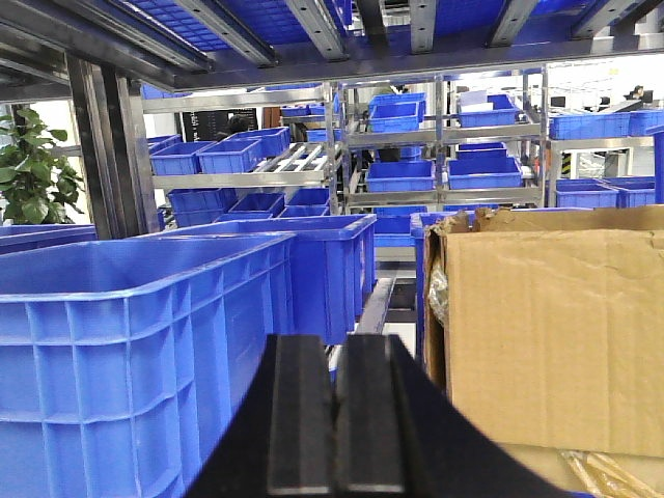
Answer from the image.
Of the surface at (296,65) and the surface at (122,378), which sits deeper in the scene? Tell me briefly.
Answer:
The surface at (296,65), it's more distant.
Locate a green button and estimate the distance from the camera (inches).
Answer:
The camera can't see the green button from here.
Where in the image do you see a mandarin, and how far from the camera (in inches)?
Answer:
I can't tell, because I don't see any mandarin.
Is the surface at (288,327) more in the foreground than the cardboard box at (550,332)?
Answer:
No.
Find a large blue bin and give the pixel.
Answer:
(136,343)
